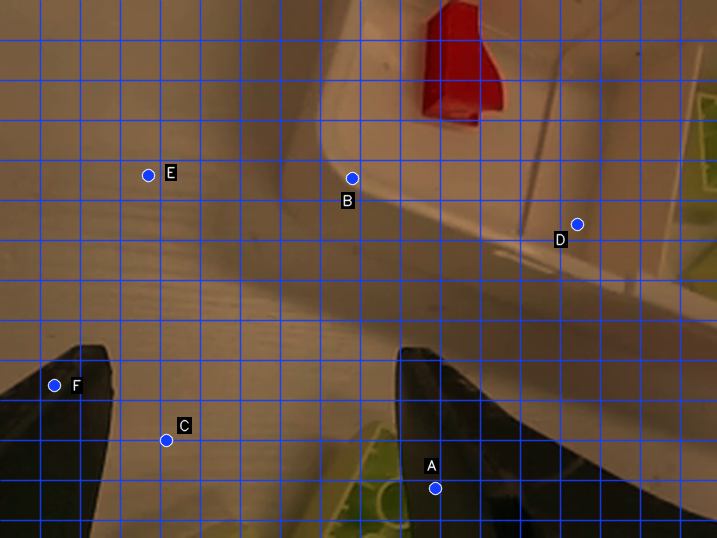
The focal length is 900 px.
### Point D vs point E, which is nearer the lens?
Point E.

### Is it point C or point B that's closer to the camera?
Point B.

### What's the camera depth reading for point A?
Roughly 12 cm.

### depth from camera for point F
Roughly 12 cm.

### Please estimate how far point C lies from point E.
Roughly 7 cm.

